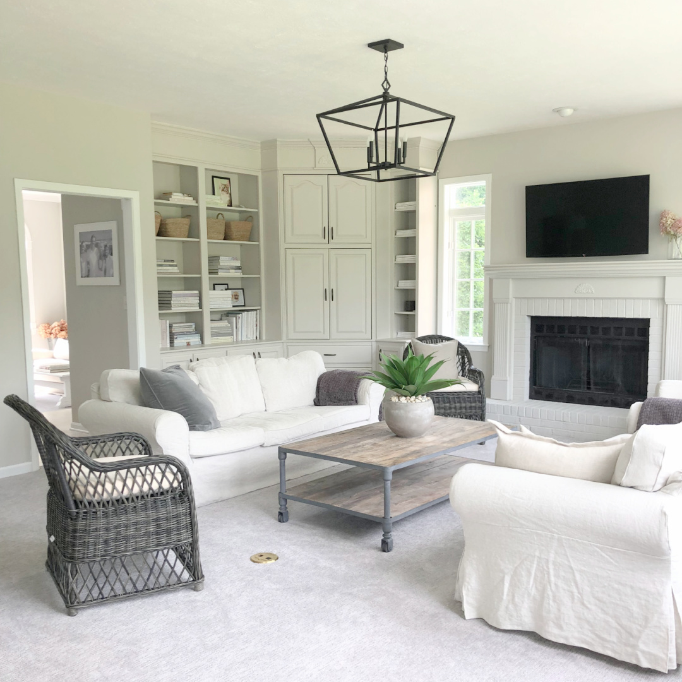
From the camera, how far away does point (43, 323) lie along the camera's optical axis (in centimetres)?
952

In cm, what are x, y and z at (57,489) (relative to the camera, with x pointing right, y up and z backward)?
(-119, -62, -285)

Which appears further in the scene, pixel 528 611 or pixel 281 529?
pixel 281 529

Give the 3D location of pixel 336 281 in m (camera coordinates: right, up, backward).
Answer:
(-0.05, 0.59, -6.75)

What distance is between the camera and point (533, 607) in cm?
246

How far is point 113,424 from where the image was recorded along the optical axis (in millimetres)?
4027

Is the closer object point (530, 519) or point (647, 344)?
point (530, 519)

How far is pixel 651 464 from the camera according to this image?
225 centimetres

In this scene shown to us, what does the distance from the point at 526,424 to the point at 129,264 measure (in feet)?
12.1

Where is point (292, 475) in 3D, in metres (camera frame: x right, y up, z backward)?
(-0.32, -0.90, -4.55)

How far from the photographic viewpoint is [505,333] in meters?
6.37

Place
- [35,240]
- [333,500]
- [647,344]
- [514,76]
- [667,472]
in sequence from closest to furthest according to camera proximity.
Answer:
[667,472] → [333,500] → [514,76] → [647,344] → [35,240]

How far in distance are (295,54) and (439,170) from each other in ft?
9.80

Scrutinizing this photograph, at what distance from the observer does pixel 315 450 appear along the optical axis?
367cm

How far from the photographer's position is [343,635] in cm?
256

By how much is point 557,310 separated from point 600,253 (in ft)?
2.00

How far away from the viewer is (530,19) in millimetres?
3572

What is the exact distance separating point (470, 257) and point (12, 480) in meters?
4.52

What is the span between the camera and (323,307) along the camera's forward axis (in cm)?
676

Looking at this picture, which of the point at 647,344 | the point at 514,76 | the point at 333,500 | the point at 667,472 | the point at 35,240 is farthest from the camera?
the point at 35,240

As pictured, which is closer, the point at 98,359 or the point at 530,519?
the point at 530,519

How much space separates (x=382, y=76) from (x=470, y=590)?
3.37 meters

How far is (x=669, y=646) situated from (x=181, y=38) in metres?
3.69
